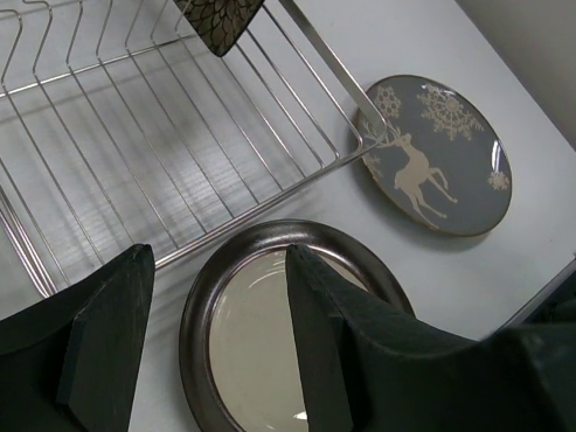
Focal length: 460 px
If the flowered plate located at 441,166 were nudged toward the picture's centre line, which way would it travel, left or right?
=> left
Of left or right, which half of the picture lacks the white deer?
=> left
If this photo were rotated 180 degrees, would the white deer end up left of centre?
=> yes
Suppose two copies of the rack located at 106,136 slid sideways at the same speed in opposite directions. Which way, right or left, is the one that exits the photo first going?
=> left
